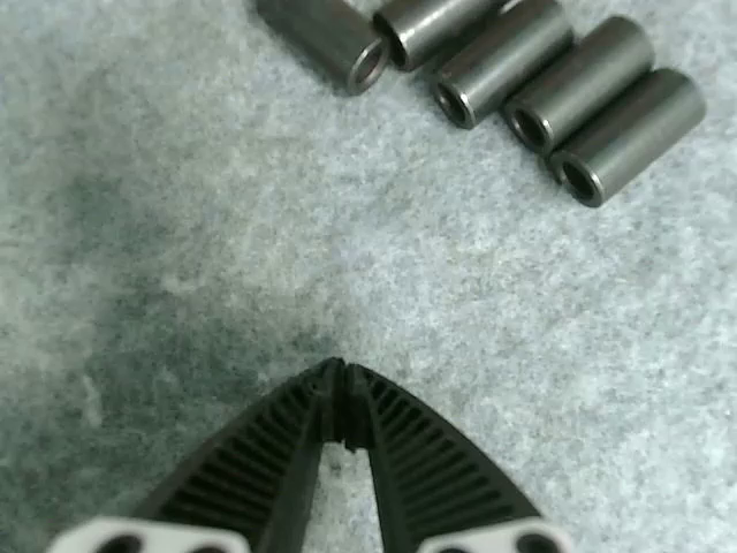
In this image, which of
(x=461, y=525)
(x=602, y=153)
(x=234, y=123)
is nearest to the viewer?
(x=461, y=525)

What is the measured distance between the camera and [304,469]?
9.9cm

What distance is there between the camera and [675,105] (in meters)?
0.123

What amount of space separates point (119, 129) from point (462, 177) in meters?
0.095

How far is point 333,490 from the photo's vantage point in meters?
0.129

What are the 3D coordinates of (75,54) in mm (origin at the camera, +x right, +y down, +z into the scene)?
(-88, -63, 148)

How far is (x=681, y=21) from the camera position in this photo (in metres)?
0.143

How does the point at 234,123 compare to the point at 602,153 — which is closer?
the point at 602,153

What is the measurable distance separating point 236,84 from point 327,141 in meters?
0.031

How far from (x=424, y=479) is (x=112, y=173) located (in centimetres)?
11.5

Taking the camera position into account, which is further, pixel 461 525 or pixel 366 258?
pixel 366 258

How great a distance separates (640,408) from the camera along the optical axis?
0.424 ft

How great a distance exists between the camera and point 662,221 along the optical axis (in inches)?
5.31

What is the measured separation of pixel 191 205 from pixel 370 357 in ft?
0.207

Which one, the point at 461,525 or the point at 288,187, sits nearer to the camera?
the point at 461,525

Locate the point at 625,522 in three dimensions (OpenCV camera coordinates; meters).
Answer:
(0.059, 0.059, 0.126)

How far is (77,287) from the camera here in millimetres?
138

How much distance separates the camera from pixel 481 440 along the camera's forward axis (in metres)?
0.130

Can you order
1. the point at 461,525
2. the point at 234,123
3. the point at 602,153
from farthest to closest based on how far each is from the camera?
1. the point at 234,123
2. the point at 602,153
3. the point at 461,525

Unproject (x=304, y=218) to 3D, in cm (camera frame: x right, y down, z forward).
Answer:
(-2.1, -1.6, 13.8)

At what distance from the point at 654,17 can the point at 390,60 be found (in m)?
0.074

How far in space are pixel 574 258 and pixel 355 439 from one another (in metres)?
0.072

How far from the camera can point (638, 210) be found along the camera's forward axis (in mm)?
135
